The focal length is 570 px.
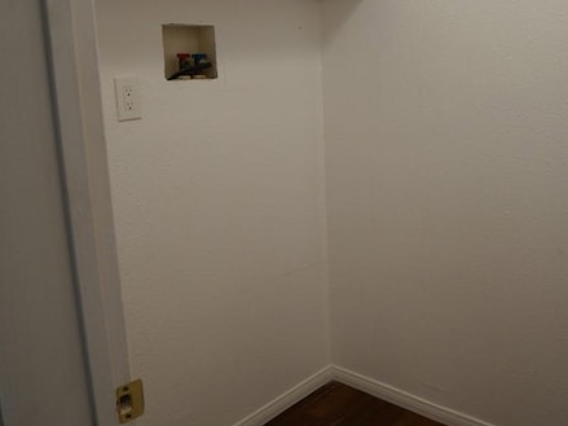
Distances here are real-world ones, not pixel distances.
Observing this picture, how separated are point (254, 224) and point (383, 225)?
54cm

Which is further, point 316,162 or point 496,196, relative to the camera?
point 316,162

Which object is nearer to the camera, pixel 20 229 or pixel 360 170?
pixel 20 229

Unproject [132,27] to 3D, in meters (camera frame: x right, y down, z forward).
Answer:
(-0.47, -0.58, 1.80)

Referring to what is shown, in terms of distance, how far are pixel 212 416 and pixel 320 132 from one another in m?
1.22

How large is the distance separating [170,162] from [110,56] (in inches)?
15.4

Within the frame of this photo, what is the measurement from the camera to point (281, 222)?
2.37 metres

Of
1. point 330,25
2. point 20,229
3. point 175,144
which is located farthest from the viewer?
point 330,25

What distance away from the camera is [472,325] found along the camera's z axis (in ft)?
7.14

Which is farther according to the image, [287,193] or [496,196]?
[287,193]

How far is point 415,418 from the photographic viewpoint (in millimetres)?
2381

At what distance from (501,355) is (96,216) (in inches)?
71.3

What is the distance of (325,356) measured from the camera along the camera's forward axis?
2711 mm

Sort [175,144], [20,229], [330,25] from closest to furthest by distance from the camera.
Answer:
[20,229] → [175,144] → [330,25]

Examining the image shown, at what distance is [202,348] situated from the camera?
7.12 ft

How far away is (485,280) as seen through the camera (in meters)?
2.09

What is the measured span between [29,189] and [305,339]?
2060 millimetres

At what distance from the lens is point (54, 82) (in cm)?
65

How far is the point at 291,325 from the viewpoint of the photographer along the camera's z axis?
98.7 inches

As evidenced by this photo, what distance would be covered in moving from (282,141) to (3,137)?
1725 mm

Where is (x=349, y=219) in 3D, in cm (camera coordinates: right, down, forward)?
(29, 3, 248)

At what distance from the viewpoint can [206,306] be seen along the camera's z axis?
2161 mm

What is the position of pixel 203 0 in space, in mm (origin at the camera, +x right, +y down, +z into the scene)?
(-276, -734, 1965)
